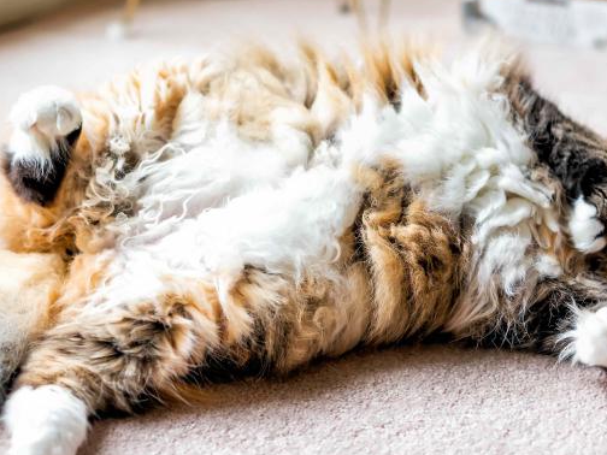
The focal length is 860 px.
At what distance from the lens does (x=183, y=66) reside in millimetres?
1484

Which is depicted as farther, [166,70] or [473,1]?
[473,1]

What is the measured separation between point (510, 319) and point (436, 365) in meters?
0.14

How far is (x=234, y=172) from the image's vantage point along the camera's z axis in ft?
4.51

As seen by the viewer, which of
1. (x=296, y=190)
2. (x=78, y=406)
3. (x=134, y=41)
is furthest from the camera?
(x=134, y=41)

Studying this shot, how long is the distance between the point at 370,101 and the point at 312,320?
394 mm

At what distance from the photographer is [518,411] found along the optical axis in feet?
4.07

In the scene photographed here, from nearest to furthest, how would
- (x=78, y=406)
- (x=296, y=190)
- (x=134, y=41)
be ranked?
(x=78, y=406) → (x=296, y=190) → (x=134, y=41)

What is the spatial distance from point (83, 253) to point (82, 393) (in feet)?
0.81

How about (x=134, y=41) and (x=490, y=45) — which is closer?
(x=490, y=45)

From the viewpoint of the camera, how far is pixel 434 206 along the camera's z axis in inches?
53.1

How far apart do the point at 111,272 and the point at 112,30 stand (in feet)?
6.02

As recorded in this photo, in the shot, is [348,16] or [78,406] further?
[348,16]

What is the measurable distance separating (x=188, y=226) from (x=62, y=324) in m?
0.24

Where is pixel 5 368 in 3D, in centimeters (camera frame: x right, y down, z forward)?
(-41, 19, 118)

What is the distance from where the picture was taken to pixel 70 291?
127 cm

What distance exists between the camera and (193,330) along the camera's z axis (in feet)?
4.02

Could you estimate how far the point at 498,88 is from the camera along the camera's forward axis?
4.81 feet

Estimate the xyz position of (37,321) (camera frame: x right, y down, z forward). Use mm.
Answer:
(-381, 135, 1233)

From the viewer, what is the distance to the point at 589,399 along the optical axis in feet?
4.15

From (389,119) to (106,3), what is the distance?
228 centimetres

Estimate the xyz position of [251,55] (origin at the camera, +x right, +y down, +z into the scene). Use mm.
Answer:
(-94, -307, 1536)

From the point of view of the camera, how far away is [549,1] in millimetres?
2840
